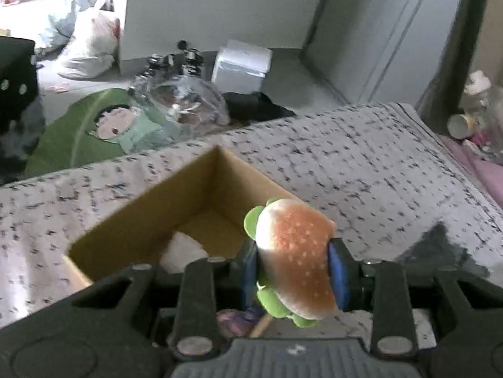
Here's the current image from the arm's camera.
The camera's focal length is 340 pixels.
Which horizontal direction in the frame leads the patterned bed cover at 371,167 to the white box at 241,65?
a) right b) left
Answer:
b
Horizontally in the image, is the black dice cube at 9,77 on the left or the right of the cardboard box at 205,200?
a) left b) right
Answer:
a
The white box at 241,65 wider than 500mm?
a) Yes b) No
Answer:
b
